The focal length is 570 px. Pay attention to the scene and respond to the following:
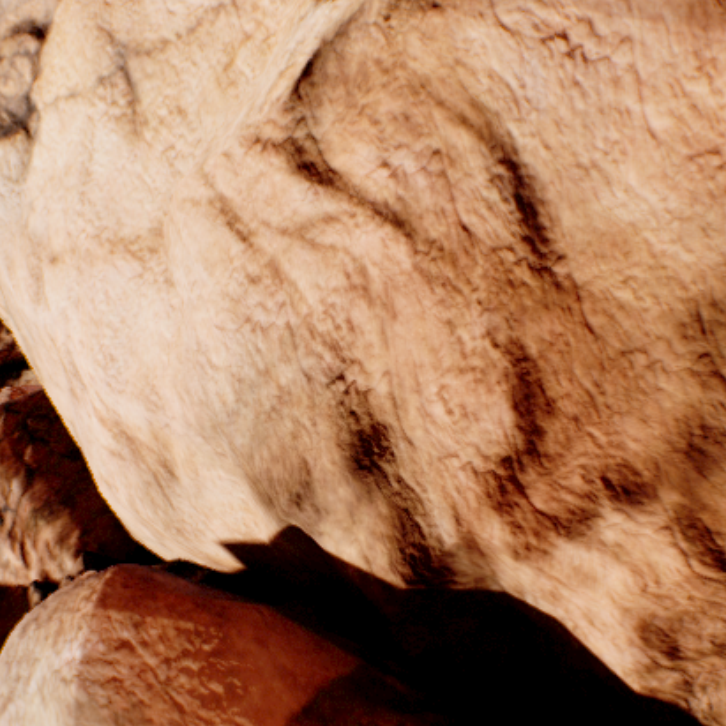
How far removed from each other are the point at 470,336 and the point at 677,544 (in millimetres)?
1535

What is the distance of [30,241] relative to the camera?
21.2 feet

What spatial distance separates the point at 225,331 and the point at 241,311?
229mm

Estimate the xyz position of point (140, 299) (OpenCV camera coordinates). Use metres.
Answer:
(-2.10, -0.57, 5.29)

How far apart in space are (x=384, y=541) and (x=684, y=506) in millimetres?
1701

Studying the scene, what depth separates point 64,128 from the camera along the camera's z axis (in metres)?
6.05

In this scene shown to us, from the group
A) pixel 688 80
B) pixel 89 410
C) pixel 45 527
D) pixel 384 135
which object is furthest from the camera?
pixel 45 527

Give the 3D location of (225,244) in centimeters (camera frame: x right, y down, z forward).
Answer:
(-101, -83, 417)

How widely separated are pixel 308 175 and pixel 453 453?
1.97m

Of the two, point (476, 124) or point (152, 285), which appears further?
point (152, 285)

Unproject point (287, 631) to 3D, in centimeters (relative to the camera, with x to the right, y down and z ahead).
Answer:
(-50, 176, 348)

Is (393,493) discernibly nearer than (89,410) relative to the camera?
Yes

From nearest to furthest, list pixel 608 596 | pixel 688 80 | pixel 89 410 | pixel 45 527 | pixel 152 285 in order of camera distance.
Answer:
pixel 688 80
pixel 608 596
pixel 152 285
pixel 89 410
pixel 45 527

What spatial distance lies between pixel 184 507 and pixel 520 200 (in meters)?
3.80

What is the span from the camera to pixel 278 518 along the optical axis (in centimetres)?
422

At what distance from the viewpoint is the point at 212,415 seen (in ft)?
14.7

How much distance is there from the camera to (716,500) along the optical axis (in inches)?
112

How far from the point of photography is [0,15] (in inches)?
261

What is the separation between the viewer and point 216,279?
168 inches

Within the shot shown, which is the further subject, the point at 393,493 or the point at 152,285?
the point at 152,285

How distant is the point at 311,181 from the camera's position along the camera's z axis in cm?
373

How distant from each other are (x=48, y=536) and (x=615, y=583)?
7.39 meters

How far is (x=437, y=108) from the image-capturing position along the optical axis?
11.1ft
